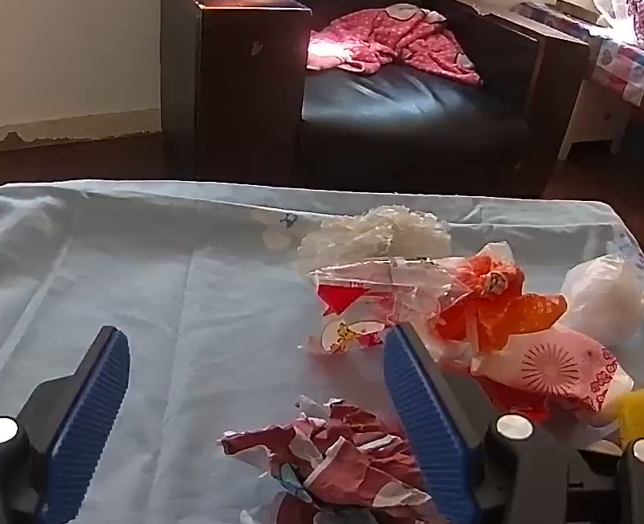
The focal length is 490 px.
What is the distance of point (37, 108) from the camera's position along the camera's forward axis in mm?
1261

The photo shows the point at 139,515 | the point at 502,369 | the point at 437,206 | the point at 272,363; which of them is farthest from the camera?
the point at 437,206

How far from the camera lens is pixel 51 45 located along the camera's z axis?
1153 mm

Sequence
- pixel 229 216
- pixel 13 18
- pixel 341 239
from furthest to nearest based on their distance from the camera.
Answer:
pixel 13 18 → pixel 229 216 → pixel 341 239

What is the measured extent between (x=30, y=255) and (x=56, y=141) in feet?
4.24

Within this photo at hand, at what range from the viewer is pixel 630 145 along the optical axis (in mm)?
1847

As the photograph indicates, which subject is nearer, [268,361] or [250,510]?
[250,510]

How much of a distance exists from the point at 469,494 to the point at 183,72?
896 mm

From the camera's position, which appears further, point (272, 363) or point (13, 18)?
point (13, 18)

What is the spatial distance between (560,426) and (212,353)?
0.19 m

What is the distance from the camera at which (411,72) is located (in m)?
1.08

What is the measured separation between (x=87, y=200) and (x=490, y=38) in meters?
1.07

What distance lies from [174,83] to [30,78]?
59.1 centimetres

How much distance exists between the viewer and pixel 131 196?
0.32 m

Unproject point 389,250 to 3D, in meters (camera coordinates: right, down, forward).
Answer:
(0.041, -0.007, 0.298)

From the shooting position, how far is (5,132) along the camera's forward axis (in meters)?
1.26

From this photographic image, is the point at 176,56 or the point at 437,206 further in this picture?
the point at 176,56

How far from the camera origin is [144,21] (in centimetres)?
121.9

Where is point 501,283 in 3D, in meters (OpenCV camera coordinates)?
(0.084, 0.011, 0.218)

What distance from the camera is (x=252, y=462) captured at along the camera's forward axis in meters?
0.18

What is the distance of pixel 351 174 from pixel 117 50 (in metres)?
0.86

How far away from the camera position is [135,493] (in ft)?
0.60

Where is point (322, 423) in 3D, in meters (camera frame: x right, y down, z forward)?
(0.001, 0.068, 0.200)
